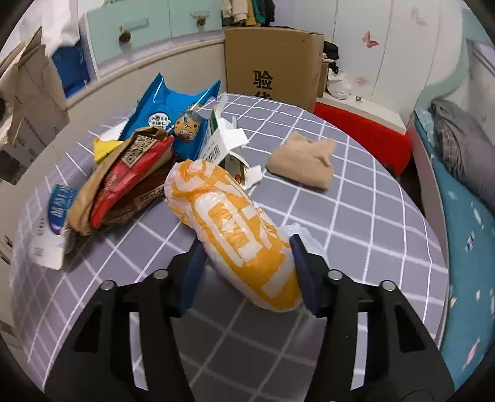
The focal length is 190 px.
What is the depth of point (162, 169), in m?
0.149
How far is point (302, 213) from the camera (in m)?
0.152
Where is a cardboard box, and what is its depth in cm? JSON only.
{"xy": [272, 62], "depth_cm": 73.2}
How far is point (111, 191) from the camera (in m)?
0.105
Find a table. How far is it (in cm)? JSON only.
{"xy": [371, 216], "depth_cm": 14.6}
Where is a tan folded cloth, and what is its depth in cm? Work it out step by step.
Pixel: (303, 161)
Edge pixels: (271, 153), (332, 165)
Span in the image = √((332 − 271)² + (165 − 153)²) = 62 px
Actual span ≈ 5.7 cm
Depth = focal length × actual span ÷ span in the image = 190 × 5.7 ÷ 62 = 17.5 cm
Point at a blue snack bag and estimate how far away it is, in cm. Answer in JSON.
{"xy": [173, 114], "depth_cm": 14.5}
